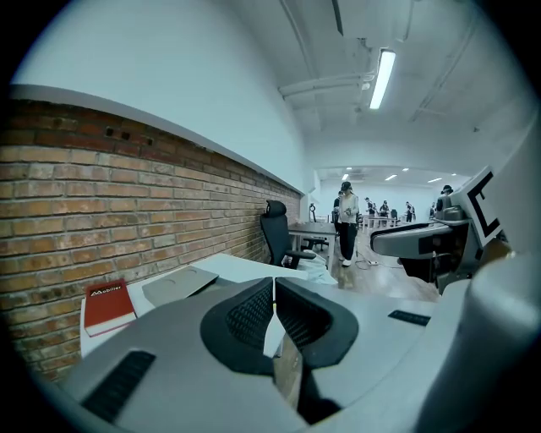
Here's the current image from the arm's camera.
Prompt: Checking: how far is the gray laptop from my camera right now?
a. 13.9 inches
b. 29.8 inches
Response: a

